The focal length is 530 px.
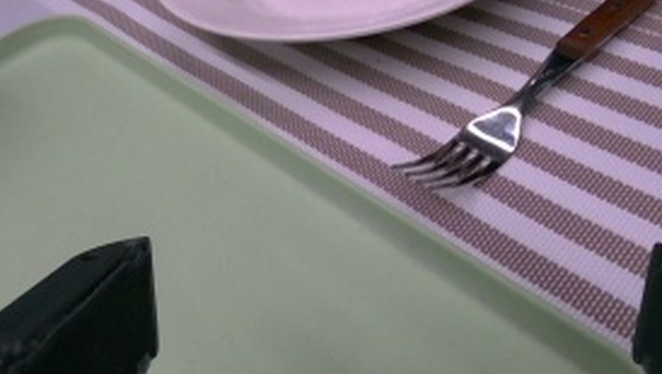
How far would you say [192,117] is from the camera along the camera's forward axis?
9.95 inches

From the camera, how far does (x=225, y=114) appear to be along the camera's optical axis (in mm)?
236

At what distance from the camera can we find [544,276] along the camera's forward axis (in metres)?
0.172

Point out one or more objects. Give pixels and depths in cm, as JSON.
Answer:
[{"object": "fork", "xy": [532, 85], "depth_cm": 22.7}]

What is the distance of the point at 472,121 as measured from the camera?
0.223 meters

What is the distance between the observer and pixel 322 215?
0.658ft

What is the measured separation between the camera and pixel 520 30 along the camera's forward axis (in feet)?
0.859

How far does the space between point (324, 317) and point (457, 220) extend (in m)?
0.061

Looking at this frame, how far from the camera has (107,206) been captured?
225mm

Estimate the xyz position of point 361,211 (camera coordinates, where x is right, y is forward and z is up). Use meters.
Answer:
(0.011, 0.194, -0.009)

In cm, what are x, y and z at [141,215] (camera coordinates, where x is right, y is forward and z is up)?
(-7.8, 21.8, -1.2)

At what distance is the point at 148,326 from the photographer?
0.273ft

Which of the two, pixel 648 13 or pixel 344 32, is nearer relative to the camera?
pixel 344 32

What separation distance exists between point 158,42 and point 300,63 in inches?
3.68

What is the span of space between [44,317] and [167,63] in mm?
249

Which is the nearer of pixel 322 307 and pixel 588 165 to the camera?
pixel 322 307

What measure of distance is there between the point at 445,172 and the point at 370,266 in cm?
5.3
